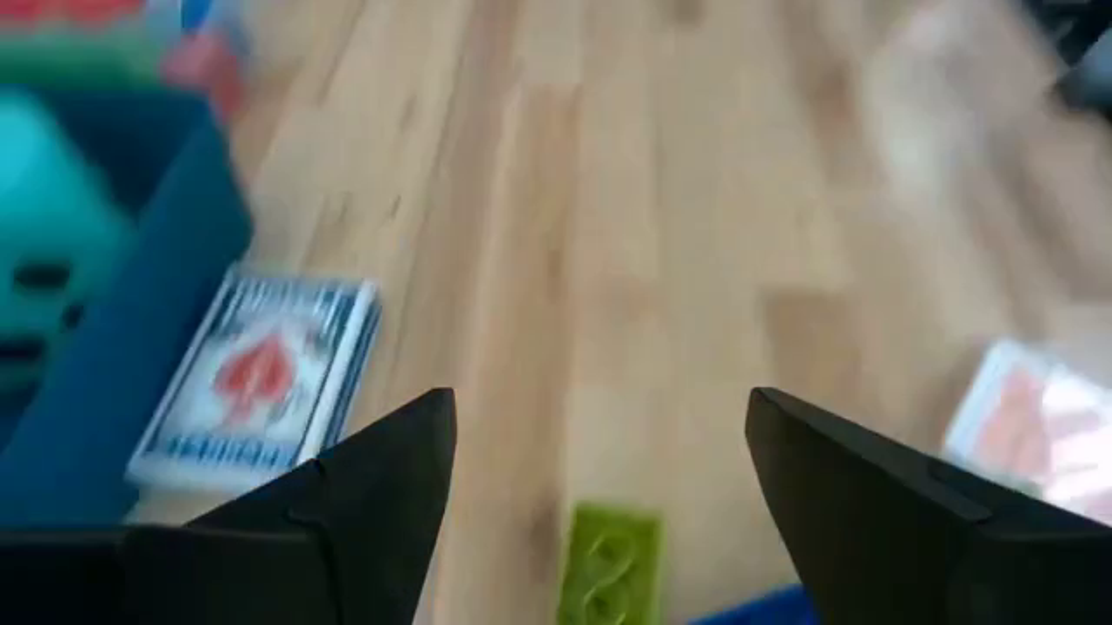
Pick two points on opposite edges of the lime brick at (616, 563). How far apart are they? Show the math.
Actual size ≈ 3.5 cm
Opposite edges: (567, 563), (662, 563)
Size in the image = 662 − 567 = 95 px
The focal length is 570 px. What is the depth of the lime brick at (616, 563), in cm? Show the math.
Distance = focal length × actual size ÷ size in the image = 570 × 3.5 ÷ 95 = 21.0 cm
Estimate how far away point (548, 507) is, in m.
0.215
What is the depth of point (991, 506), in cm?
6.2
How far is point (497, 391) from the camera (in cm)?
24.1
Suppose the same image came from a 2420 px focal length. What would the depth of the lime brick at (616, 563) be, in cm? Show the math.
Distance = focal length × actual size ÷ size in the image = 2420 × 3.5 ÷ 95 = 89.2 cm
